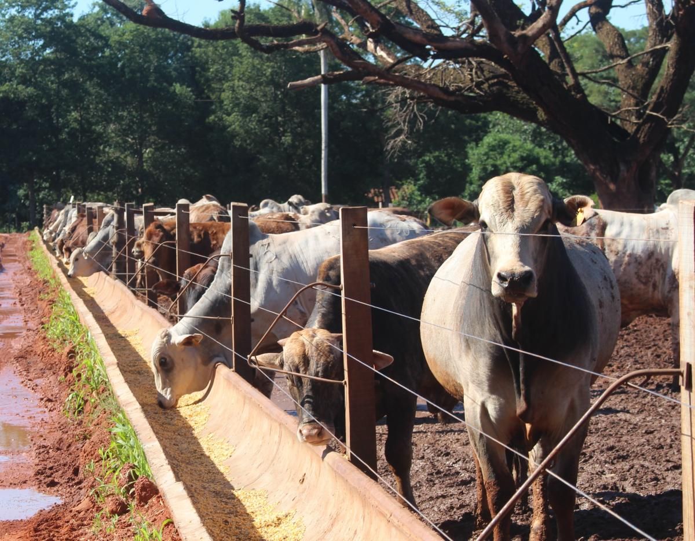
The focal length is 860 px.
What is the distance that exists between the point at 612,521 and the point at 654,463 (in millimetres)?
1306

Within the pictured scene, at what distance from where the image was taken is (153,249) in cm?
1271

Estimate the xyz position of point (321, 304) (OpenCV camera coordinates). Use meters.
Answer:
(-0.18, 0.24, 5.96)

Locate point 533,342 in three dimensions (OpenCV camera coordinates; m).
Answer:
(0.93, 0.36, 4.30)

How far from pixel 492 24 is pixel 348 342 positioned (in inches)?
292

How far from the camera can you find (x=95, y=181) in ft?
168

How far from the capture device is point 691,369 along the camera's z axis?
100 inches

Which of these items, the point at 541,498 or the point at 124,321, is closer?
the point at 541,498

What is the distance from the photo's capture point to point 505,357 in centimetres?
439

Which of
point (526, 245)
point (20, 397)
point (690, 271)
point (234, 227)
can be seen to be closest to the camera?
point (690, 271)

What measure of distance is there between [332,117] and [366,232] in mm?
41434

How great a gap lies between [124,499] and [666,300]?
23.9ft

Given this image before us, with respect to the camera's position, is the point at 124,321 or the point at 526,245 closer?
the point at 526,245

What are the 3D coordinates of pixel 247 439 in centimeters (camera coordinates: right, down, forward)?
(-74, 124, 631)

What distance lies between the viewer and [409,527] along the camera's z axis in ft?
11.8

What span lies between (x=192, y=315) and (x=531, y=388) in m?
4.59

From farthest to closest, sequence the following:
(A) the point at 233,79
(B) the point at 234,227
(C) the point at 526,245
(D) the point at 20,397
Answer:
(A) the point at 233,79 → (D) the point at 20,397 → (B) the point at 234,227 → (C) the point at 526,245

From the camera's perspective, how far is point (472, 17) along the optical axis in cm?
1367

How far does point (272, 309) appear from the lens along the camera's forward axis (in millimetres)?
8305

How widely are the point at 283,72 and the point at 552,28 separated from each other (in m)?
33.3

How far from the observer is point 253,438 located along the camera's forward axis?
6.21m

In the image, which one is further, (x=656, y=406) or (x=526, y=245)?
(x=656, y=406)

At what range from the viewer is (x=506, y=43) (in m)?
11.3
